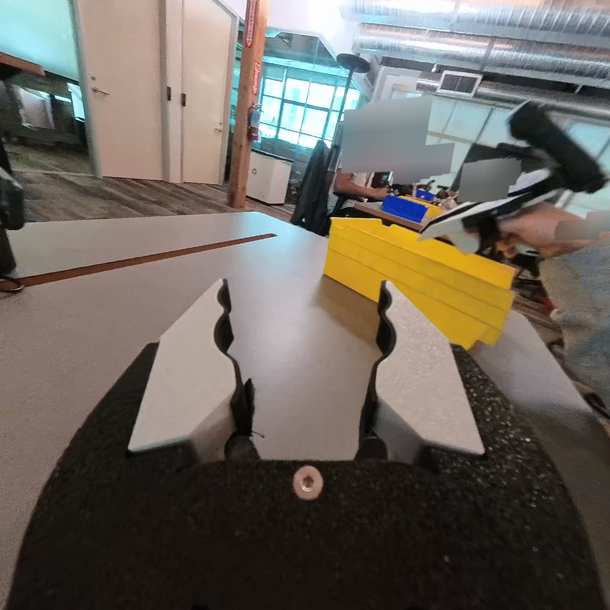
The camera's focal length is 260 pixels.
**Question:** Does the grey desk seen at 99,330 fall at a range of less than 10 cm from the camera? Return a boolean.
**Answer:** False

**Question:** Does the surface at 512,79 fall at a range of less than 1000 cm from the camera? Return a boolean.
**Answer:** True

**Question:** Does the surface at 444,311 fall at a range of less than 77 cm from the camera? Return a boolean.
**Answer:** True

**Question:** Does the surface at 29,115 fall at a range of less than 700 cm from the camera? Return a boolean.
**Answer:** True

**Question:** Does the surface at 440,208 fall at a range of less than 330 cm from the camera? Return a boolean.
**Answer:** True

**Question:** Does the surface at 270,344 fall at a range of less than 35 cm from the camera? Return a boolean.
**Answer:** True

